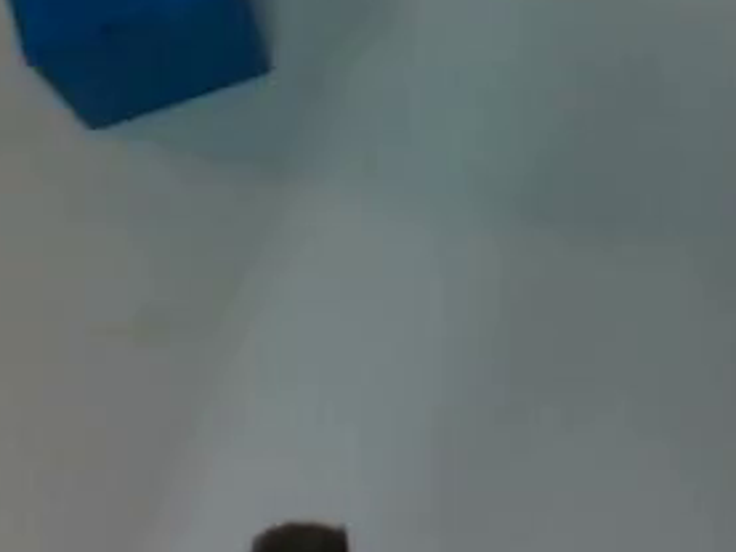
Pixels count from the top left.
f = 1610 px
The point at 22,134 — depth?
41.1 cm.
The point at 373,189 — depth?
39.3 cm.
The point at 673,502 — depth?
36.1 cm.
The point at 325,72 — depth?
40.3 cm.
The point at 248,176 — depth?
39.8 cm.
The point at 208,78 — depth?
39.7 cm.
